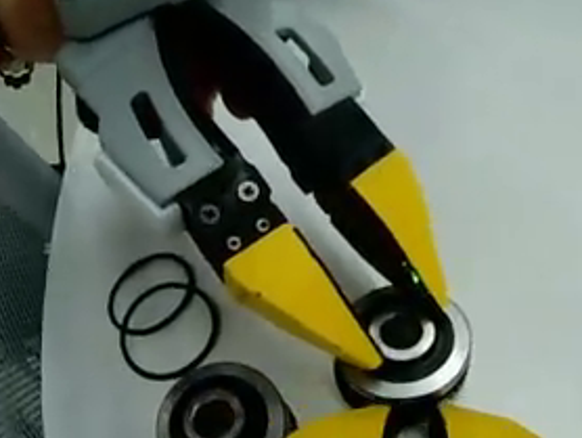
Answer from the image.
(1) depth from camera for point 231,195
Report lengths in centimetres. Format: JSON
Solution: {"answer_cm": 11.7}
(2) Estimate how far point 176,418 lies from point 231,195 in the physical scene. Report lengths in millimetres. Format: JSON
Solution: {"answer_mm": 68}
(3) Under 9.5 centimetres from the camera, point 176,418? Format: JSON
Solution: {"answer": false}
